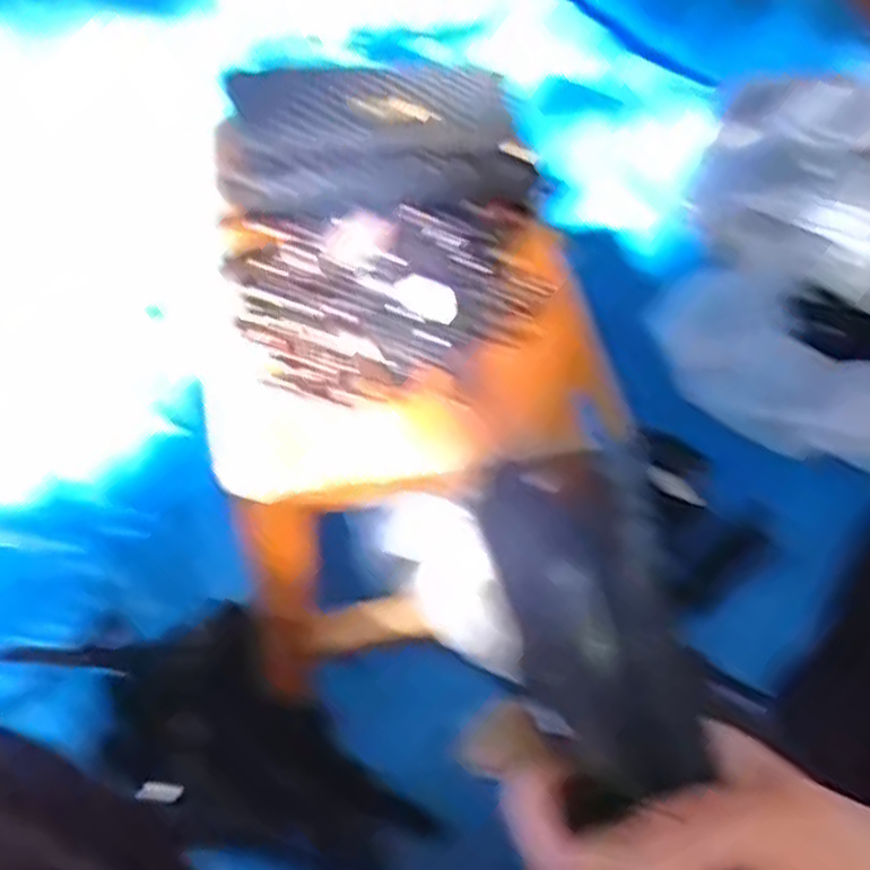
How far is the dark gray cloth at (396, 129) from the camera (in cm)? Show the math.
Opposite edges: (217, 177), (534, 165)
Real span ≈ 21.3 cm
Span in pixels = sqrt((534 - 217)^2 + (177 - 165)^2) = 317 px
Focal length ≈ 900 px
Distance from the camera = focal length * real span / span in pixels = 900 * 21.3 / 317 = 60.5 cm
